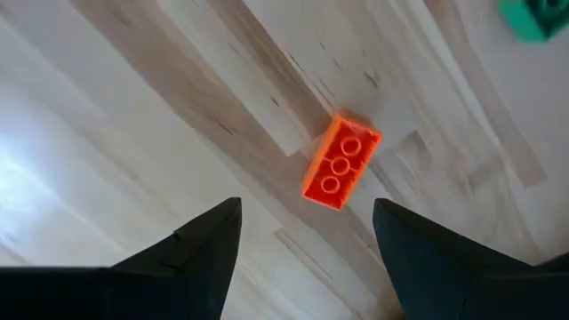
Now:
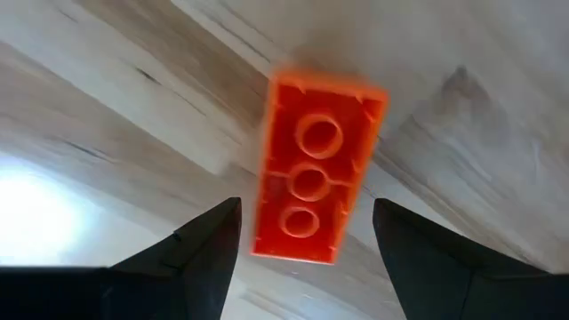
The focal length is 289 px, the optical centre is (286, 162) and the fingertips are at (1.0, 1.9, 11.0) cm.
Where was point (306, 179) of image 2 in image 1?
[339, 164]
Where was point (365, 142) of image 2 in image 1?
[369, 153]
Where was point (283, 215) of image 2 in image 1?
[323, 179]
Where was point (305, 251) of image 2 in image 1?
[328, 200]
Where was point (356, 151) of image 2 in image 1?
[364, 156]
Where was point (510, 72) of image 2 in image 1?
[437, 138]
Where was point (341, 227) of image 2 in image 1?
[349, 190]
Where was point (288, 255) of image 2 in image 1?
[319, 201]
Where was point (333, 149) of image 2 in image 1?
[355, 153]
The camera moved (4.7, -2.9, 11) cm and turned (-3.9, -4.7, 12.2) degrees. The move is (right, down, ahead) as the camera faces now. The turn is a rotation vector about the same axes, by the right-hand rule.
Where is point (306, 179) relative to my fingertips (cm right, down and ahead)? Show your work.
In image 1: (339, 164)
Lens distortion: small
Corrected for the turn = (339, 164) rotated by (3.9, 4.7, -12.2) degrees = (361, 130)
Parallax in x = 361 - 306 = 55 px
Pixels from centre = 361 - 286 = 75 px
Depth = (focal length * move right - pixels from centre * move ahead) / parallax = (289 * 4.7 - 75 * 11) / 55 = (1358.3 - 825) / 55 = 533.3 / 55 = 9.7 cm
Right of the camera = (x - centre x) * depth / focal length = (306 - 286) * 9.7 / 289 = 0.7 cm
Down from the camera = (y - centre y) * depth / focal length = (179 - 162) * 9.7 / 289 = 0.6 cm
Offset = (right, down, depth) - fingertips = (0.7, 0.6, 9.7) - (1.0, 1.9, 11.0) = (-0.3, -1.3, -1.3) cm
Between the fingers? maybe
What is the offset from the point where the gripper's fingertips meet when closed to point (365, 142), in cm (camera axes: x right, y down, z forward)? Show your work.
In image 1: (369, 153)
Lens distortion: small
Corrected for the turn = (369, 153) rotated by (3.9, 4.7, -12.2) degrees = (390, 112)
Parallax in y = 112 - 142 = -30 px
Pixels from centre = 112 - 162 = -50 px
Depth = (focal length * move down - pixels from centre * move ahead) / parallax = (289 * (-2.9) - (-50) * 11) / (-30) = (-838.1 - (-550)) / (-30) = -288.1 / (-30) = 9.6 cm
Right of the camera = (x - centre x) * depth / focal length = (365 - 286) * 9.6 / 289 = 2.6 cm
Down from the camera = (y - centre y) * depth / focal length = (142 - 162) * 9.6 / 289 = -0.7 cm
Offset = (right, down, depth) - fingertips = (2.6, -0.7, 9.6) - (1.0, 1.9, 11.0) = (1.6, -2.6, -1.4) cm
Between the fingers? no
